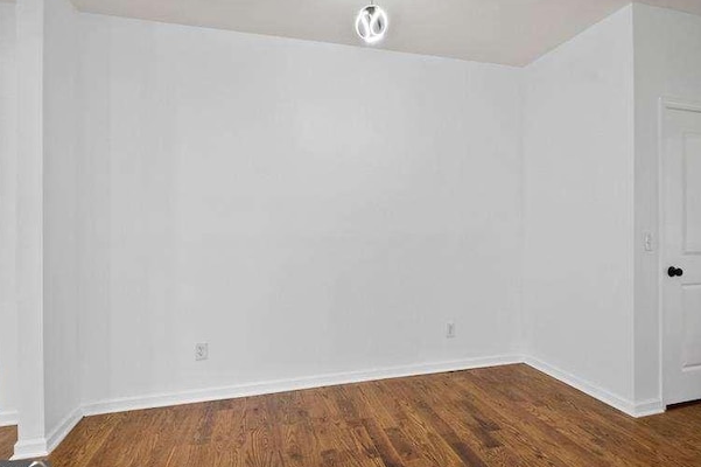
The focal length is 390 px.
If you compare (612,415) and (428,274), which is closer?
(612,415)

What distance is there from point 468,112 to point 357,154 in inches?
44.2

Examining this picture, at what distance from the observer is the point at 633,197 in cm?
266

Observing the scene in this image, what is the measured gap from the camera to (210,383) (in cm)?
293

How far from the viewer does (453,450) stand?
2232 mm

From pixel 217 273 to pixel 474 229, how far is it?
2.22m

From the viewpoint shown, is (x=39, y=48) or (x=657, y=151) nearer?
(x=39, y=48)

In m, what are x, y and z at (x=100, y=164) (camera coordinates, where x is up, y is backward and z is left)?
(0.48, -2.74, 1.73)

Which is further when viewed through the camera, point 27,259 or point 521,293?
point 521,293

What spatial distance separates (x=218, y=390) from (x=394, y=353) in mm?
1422

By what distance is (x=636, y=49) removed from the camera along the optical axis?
265cm

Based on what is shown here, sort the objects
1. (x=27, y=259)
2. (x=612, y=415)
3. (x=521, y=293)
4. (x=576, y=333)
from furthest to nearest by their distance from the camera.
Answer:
(x=521, y=293) → (x=576, y=333) → (x=612, y=415) → (x=27, y=259)

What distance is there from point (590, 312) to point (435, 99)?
6.97 feet

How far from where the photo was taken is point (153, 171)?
2.84 metres

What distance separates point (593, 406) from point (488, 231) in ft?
5.11

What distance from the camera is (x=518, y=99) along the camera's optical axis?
145 inches

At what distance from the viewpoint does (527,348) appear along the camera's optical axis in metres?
3.67

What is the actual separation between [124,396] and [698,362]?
4117mm

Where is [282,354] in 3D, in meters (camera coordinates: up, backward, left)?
(-0.94, -3.07, 0.53)

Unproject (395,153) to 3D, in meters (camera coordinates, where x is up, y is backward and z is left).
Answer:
(0.68, -3.35, -0.39)

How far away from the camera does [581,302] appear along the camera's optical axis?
310 centimetres

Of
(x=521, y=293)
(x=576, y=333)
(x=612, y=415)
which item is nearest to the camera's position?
(x=612, y=415)

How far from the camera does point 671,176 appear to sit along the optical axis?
9.10ft
